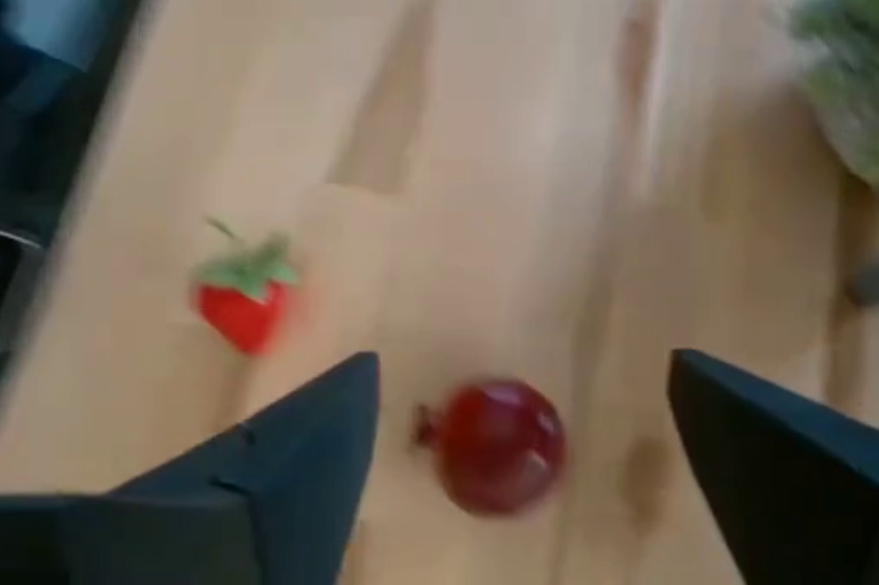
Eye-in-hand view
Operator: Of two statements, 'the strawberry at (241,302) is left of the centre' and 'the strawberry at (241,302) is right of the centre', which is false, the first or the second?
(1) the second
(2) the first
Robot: 1
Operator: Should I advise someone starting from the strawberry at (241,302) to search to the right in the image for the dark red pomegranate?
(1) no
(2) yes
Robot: 2
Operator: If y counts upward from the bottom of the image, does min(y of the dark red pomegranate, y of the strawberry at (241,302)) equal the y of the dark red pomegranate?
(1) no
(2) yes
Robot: 2
